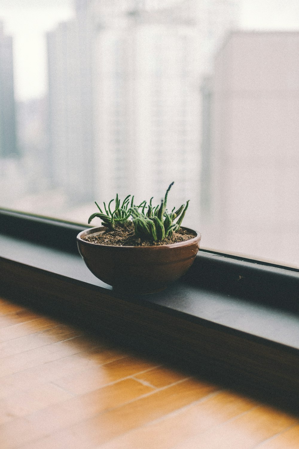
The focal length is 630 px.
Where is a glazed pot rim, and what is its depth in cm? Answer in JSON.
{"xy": [138, 247], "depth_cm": 79.1}
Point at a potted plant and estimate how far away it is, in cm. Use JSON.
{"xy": [138, 245], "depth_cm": 81.0}
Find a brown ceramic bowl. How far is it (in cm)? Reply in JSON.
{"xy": [137, 262], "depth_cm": 79.8}
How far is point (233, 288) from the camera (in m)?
0.880
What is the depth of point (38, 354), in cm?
83.6
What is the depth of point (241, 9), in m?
1.204
